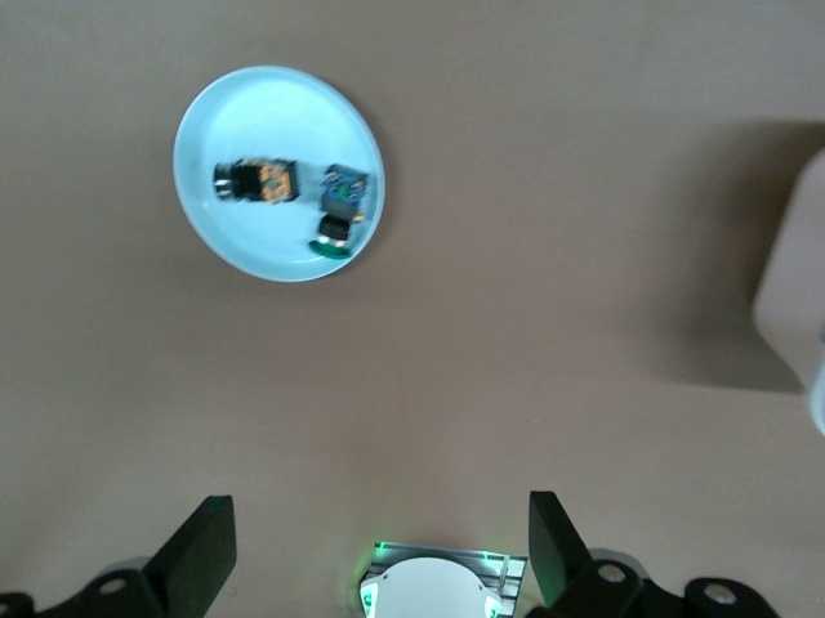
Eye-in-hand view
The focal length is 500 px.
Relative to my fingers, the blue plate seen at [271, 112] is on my left.
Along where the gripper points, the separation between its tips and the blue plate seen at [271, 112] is 11 inches.
